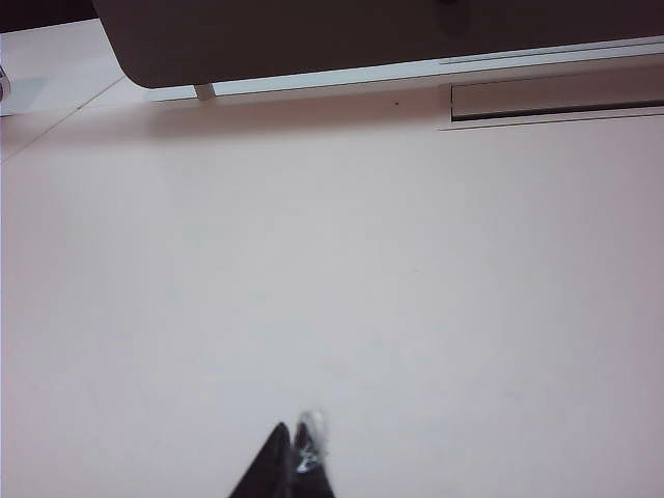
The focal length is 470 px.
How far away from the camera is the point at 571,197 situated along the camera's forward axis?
340mm

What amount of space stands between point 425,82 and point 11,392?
491 millimetres

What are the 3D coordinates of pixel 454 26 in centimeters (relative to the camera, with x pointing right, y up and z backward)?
(12.8, 24.2, -51.9)

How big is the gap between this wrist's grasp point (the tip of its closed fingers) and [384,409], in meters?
0.144

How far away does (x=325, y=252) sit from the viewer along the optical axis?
0.333m

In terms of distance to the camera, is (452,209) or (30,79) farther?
(30,79)

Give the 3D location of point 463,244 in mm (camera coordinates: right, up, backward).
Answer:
(84, 2, -318)

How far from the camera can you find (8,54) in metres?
1.110

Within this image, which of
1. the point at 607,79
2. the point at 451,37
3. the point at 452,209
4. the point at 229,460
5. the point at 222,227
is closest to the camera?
the point at 229,460

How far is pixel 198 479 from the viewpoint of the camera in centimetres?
21.6

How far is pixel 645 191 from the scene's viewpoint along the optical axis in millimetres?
332

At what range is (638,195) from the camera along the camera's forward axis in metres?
0.330

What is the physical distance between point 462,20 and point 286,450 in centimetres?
53.2

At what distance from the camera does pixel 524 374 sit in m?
0.234

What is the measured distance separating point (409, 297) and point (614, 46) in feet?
1.411

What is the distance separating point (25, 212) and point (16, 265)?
94mm

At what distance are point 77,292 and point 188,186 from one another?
14.4 centimetres

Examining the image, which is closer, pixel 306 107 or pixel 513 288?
pixel 513 288

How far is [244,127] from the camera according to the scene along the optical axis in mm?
537

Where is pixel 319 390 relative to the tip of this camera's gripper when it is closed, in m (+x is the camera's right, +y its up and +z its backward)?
(-0.001, -0.037, -0.148)

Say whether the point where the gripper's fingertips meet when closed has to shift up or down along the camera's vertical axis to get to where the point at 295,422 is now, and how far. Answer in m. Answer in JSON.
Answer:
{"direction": "down", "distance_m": 0.048}

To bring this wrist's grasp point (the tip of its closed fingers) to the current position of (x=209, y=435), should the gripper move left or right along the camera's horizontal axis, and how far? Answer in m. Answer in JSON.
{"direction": "left", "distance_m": 0.054}

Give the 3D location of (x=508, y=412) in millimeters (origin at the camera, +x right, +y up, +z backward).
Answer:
(79, -76, -219)

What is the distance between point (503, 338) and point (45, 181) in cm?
48.5

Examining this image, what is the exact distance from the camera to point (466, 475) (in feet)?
0.656

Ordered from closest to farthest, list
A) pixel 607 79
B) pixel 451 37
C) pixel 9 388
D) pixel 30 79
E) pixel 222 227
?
pixel 9 388 < pixel 222 227 < pixel 607 79 < pixel 451 37 < pixel 30 79

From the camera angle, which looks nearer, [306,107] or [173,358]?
[173,358]
